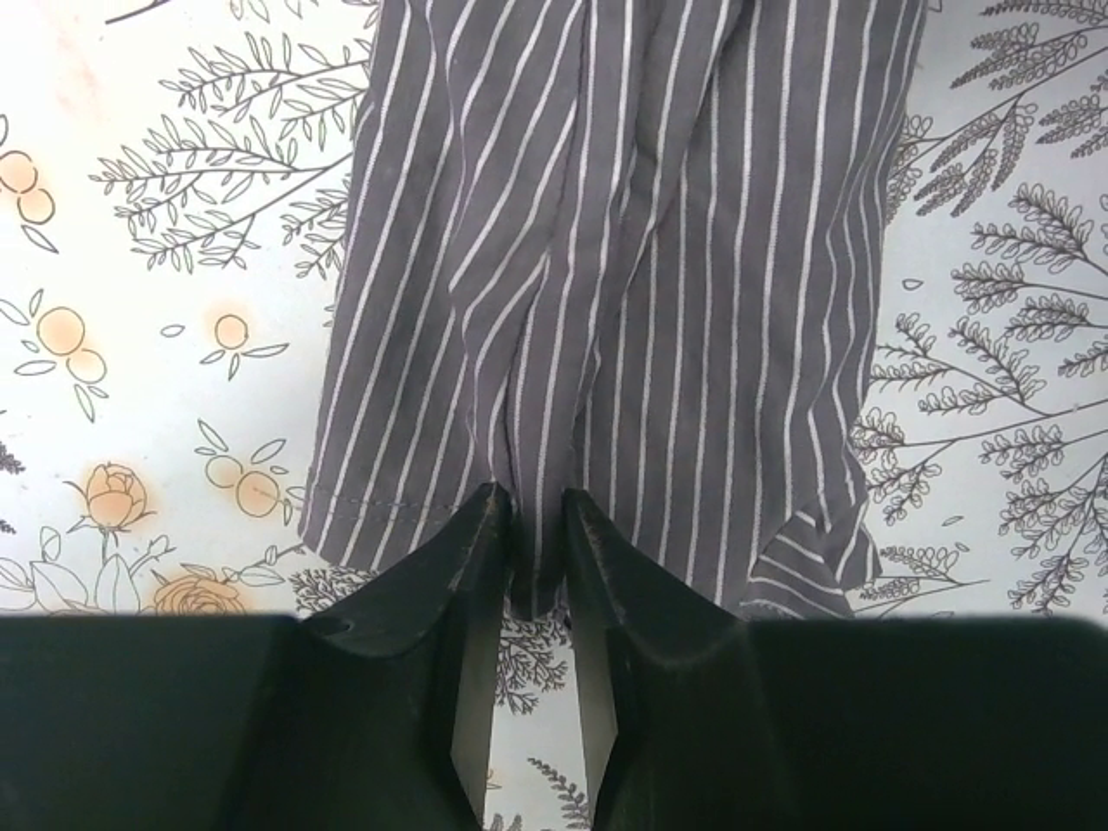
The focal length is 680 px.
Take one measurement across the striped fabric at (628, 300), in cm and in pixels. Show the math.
Physical span ~ 11.4 cm
Edge pixels: (343, 275), (872, 322)
Span in the image = sqrt((872 - 343)**2 + (322 - 275)**2) = 531 px
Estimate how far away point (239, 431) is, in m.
0.169
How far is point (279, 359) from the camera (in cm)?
16.3
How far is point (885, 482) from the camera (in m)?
0.164
